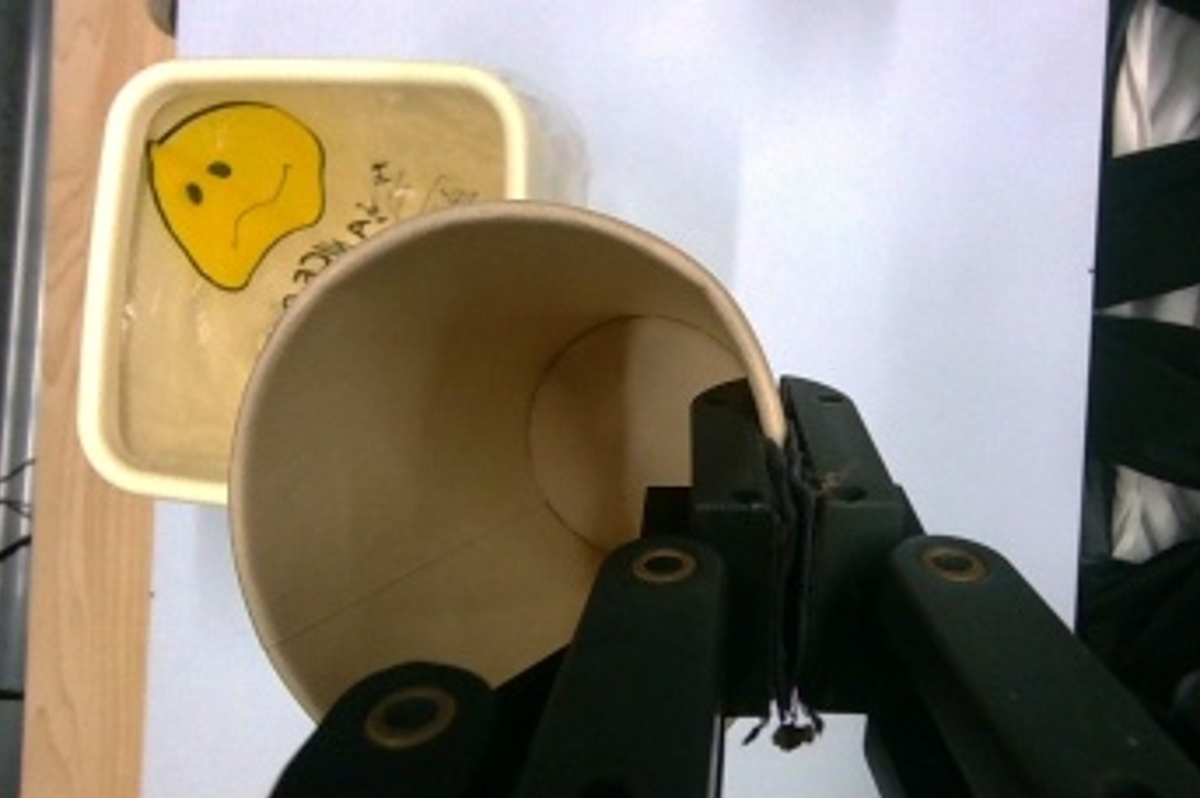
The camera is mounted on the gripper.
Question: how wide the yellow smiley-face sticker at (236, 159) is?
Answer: 0.068 m

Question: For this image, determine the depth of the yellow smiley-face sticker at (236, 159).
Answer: 0.305 m

